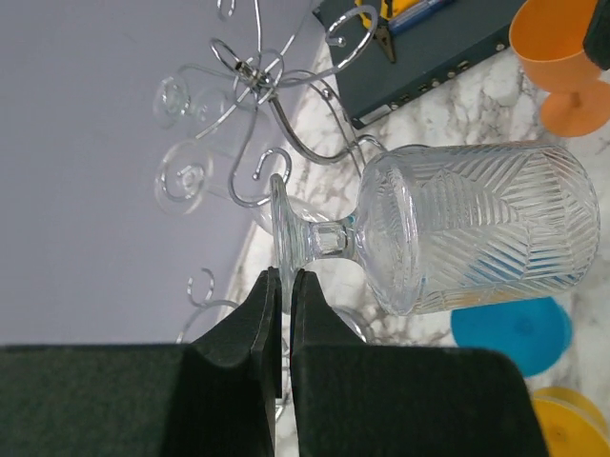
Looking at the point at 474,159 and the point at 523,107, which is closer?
the point at 474,159

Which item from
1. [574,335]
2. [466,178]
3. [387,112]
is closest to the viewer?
[466,178]

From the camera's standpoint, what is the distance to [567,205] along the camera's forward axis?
0.424ft

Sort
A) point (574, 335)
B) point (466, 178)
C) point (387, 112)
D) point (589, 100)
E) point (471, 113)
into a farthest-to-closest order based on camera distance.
point (387, 112)
point (471, 113)
point (589, 100)
point (574, 335)
point (466, 178)

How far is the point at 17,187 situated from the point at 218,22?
0.389m

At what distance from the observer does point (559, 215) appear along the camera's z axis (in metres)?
0.129

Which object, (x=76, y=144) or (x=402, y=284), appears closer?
(x=402, y=284)

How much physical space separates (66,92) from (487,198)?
55.0 cm

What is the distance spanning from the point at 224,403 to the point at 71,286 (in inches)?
24.13

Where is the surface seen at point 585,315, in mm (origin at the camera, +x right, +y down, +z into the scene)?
(299, 89, 398)

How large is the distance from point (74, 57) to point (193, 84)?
171mm

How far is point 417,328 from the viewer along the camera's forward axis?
1.663 feet

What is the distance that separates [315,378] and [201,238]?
698 mm

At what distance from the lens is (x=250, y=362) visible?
0.205 feet

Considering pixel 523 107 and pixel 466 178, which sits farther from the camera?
pixel 523 107

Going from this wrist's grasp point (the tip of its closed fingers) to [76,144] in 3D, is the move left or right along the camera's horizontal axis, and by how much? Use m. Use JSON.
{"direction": "left", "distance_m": 0.313}

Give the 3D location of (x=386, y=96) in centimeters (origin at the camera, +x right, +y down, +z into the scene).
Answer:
(12.1, -21.1, 57.5)

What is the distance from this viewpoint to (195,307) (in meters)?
0.730

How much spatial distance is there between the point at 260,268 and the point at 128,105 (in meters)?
0.357

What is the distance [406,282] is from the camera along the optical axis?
132 millimetres

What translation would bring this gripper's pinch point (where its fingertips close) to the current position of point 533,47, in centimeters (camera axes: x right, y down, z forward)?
(22.5, -19.9, 20.9)

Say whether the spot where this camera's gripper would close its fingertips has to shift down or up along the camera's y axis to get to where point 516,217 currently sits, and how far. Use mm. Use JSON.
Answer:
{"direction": "up", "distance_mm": 24}

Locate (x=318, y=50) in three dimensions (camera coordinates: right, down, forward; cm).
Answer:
(2.2, -37.3, 76.1)

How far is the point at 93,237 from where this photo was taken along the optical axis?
22.04 inches

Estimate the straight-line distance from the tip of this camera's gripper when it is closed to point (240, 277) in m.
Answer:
0.621

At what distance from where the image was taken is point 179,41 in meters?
0.571

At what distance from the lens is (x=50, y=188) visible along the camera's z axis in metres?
0.502
